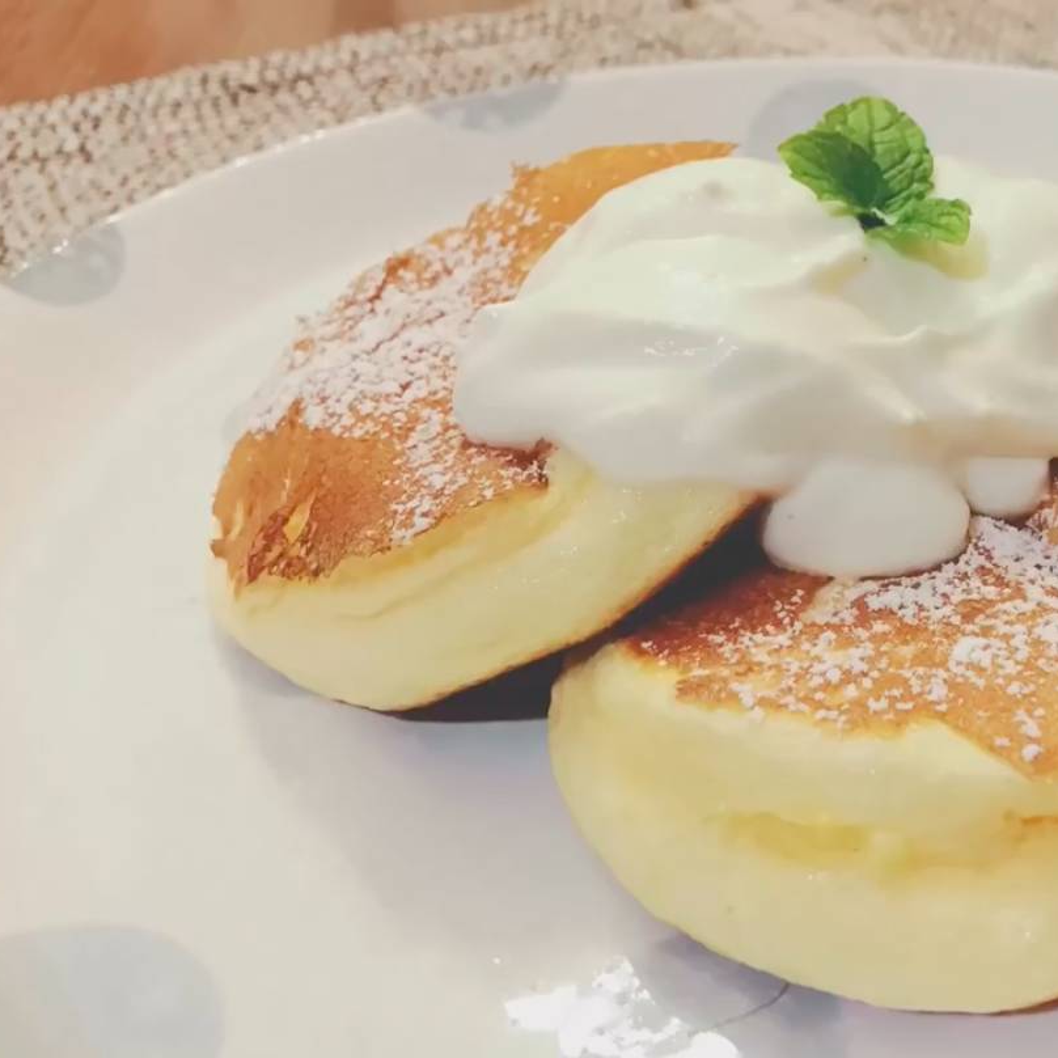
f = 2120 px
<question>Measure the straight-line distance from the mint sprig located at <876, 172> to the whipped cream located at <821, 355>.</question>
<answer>around 3.5cm</answer>
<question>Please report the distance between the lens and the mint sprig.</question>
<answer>around 28.2cm</answer>
